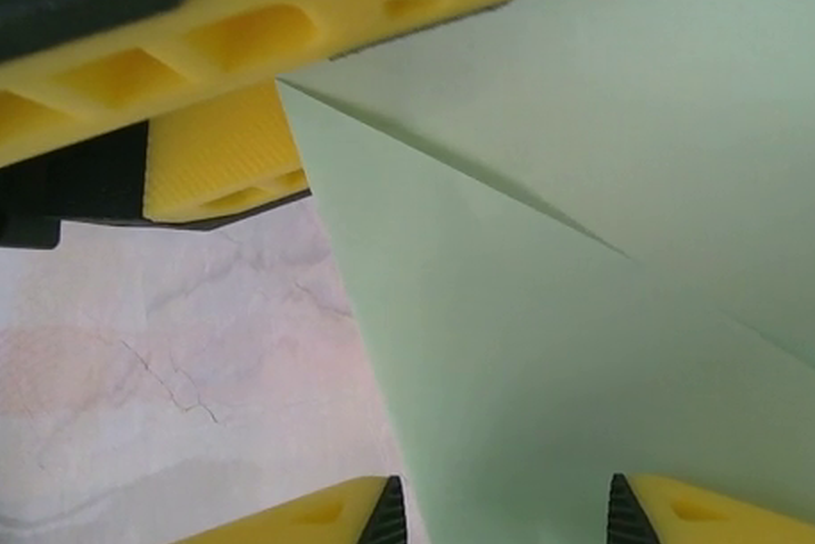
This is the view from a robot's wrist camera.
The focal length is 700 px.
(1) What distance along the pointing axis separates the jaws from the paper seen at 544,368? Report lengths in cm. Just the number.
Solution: 1.9
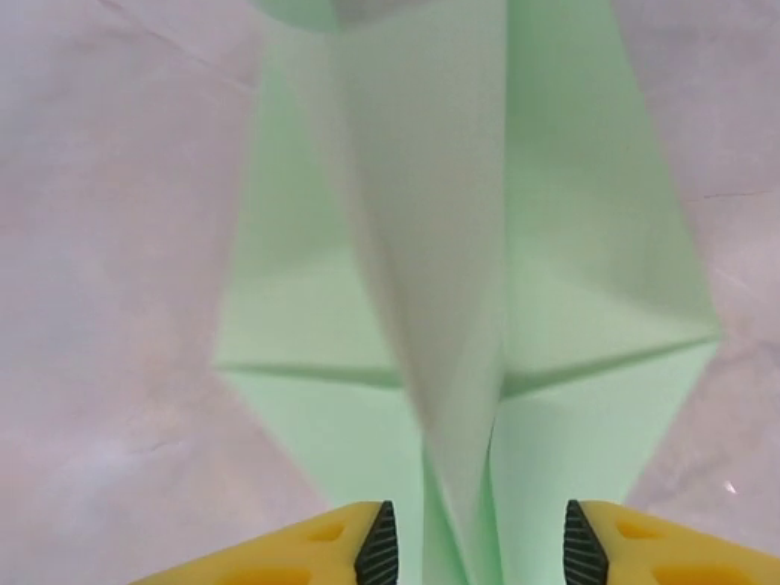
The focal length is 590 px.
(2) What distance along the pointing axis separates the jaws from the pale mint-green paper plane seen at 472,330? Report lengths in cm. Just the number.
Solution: 5.7
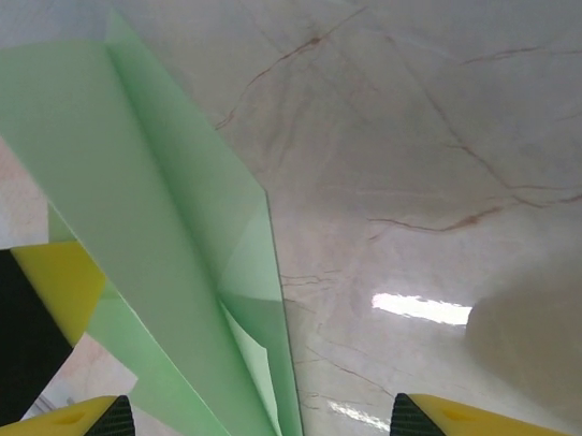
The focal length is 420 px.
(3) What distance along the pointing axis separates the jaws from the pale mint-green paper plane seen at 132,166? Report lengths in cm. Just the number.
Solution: 7.7
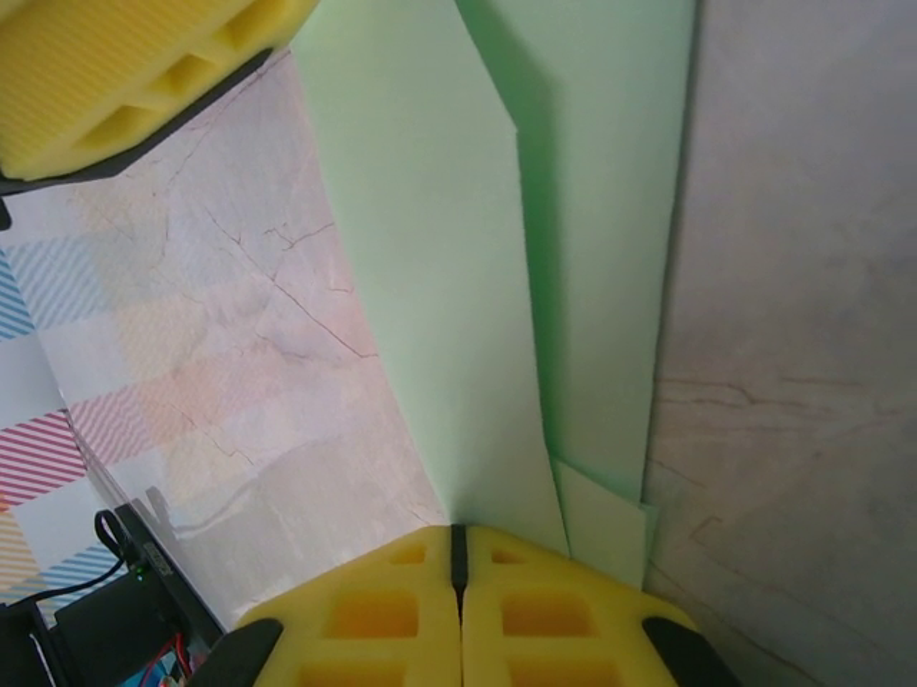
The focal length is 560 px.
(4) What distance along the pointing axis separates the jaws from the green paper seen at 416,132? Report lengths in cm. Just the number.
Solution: 0.8
